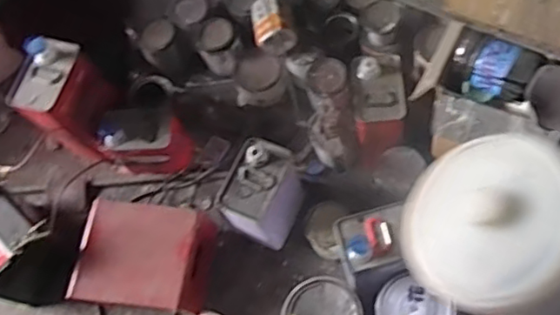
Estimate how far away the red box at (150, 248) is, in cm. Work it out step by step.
Edges: (80, 246), (211, 264)
True size ≈ 31.0 cm
Size in the image = √((211 − 80)² + (264 − 246)²) = 132 px
Focal length ≈ 590 px
Distance from the camera = focal length × true size ÷ size in the image = 590 × 31.0 ÷ 132 = 138.6 cm
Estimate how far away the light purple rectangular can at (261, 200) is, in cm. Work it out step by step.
Edges: (285, 147), (245, 235)
True size ≈ 22.2 cm
Size in the image = √((285 − 245)² + (235 − 147)²) = 97 px
Distance from the camera = focal length × true size ÷ size in the image = 590 × 22.2 ÷ 97 = 135.0 cm
